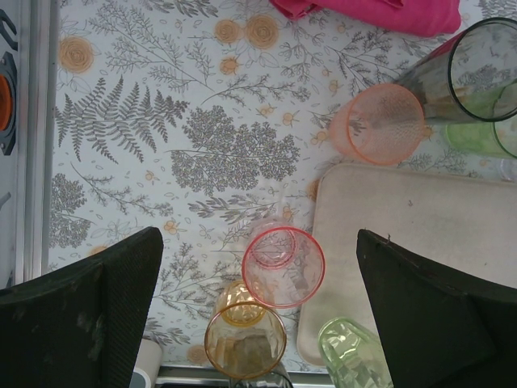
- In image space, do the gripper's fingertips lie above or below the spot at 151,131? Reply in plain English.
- The gripper's fingertips appear below the spot at 151,131 in the image.
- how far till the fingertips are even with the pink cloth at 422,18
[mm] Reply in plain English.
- The along-axis distance from the fingertips to the pink cloth at 422,18 works out to 309 mm.
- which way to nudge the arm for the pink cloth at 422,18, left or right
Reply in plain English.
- To grasp the pink cloth at 422,18, the jaws have to slide right.
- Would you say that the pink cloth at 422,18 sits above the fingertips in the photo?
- Yes.
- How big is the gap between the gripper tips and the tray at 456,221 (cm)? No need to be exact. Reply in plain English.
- Straight-line range from the fingertips to the tray at 456,221: 38 cm.
